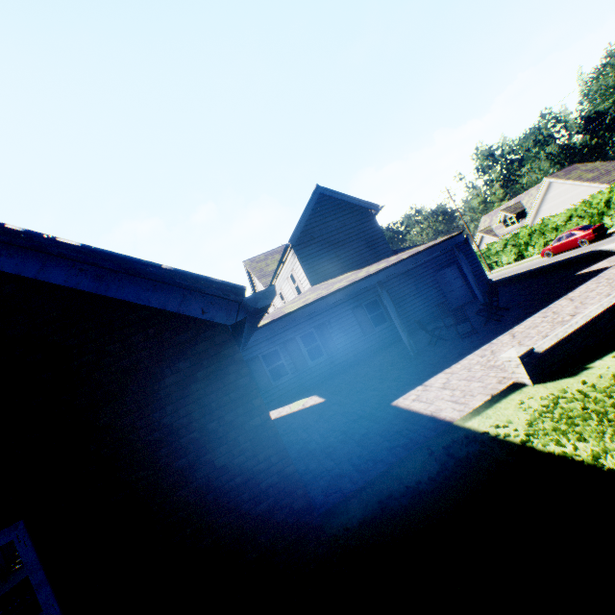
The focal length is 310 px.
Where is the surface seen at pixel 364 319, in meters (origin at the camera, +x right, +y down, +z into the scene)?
(3.02, 0.64, 16.27)

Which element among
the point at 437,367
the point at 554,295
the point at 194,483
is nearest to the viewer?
the point at 194,483

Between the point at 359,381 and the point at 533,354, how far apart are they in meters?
6.40

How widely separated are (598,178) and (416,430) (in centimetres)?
4621

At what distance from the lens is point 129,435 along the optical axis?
2.72 meters

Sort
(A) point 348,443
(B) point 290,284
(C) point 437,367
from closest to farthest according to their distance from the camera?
(A) point 348,443
(C) point 437,367
(B) point 290,284

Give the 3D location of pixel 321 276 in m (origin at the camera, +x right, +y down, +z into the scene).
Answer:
(0.73, -1.64, 16.16)

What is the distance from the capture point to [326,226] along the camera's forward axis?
16.7 m

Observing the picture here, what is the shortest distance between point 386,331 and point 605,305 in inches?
395

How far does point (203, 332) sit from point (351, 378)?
1070cm

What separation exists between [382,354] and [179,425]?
12774 mm

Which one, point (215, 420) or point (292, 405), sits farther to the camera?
point (292, 405)

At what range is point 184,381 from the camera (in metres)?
2.89

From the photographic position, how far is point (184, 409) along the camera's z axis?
9.35 ft

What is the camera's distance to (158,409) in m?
2.80

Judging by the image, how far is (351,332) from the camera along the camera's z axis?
16.0 m

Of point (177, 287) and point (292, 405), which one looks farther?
point (292, 405)

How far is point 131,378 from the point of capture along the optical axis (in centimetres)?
280

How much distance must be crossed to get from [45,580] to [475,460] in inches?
194

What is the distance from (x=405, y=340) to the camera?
11.4m

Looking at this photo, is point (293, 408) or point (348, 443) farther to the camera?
point (293, 408)

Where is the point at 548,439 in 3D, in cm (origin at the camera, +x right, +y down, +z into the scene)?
(335, 184, 428)

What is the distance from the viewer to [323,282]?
604 inches
